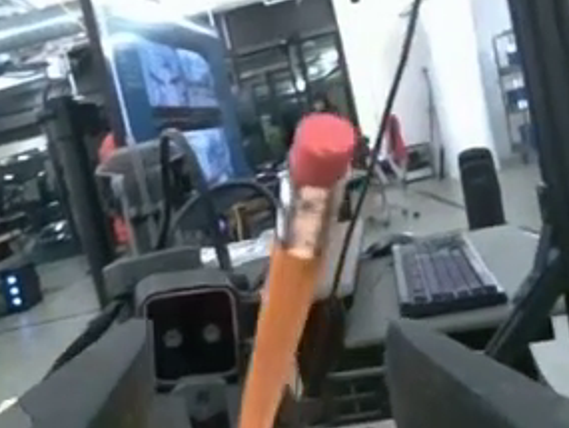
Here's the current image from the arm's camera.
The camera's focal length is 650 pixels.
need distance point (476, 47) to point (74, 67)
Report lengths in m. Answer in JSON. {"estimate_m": 3.4}
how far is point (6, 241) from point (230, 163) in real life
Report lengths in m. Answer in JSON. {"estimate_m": 4.6}
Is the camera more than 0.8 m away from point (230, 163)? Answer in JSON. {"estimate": true}
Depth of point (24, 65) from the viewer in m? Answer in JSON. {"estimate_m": 5.5}
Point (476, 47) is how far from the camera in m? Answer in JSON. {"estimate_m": 5.1}
